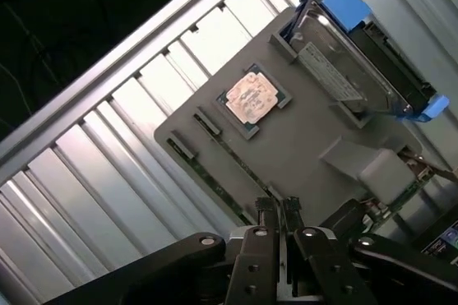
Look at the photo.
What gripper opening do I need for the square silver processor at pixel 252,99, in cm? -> approximately 4.9 centimeters
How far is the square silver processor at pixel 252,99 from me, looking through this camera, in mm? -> approximately 333 millimeters
